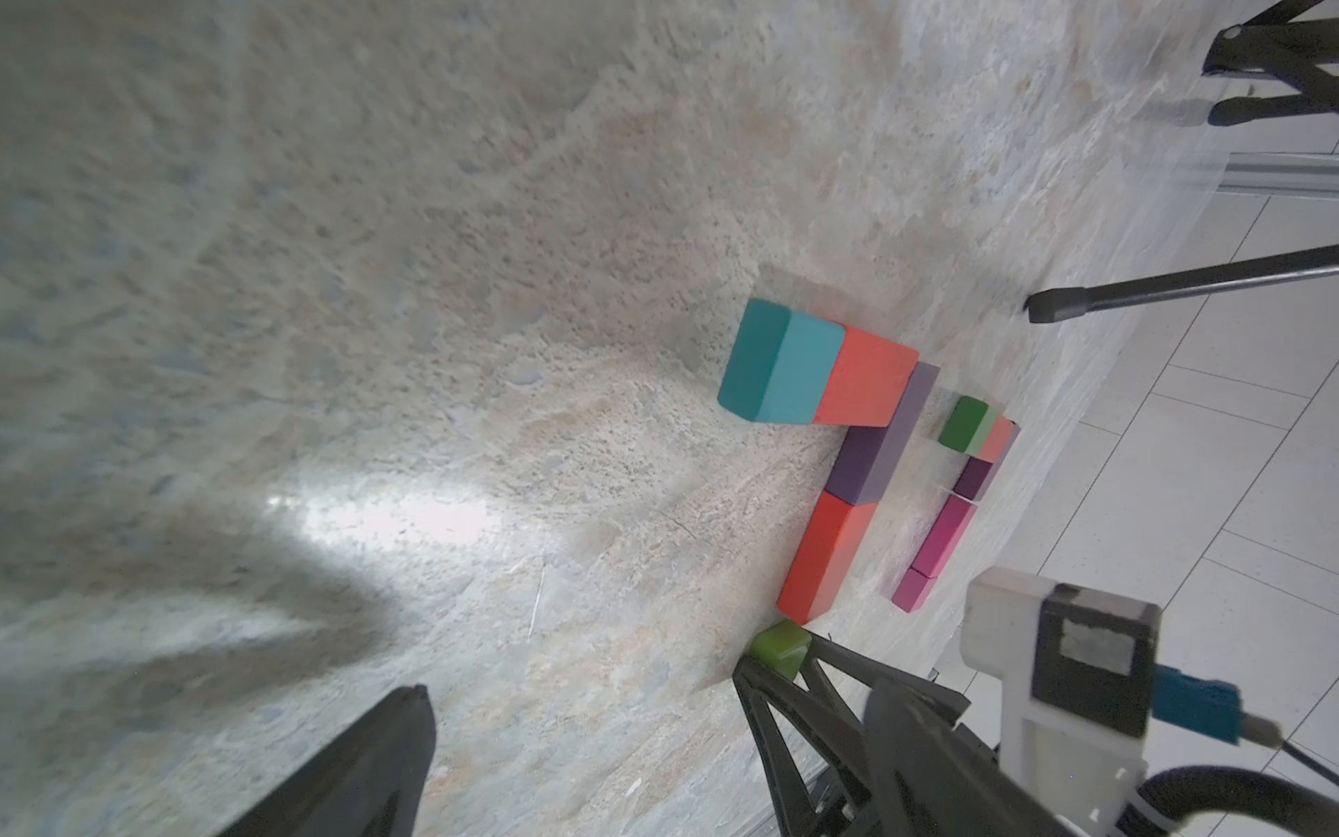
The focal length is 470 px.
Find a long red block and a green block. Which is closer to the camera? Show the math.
Long red block: at (839, 521), depth ~ 20.1 cm
Green block: at (783, 643), depth ~ 22.3 cm
Depths: 20.1 < 22.3
Closer: long red block
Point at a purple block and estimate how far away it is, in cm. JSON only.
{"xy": [872, 448], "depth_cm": 18.9}
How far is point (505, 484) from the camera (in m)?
0.102
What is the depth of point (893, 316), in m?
0.183
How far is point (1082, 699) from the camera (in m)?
0.157
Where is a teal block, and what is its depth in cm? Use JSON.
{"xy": [788, 344], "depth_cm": 12.3}
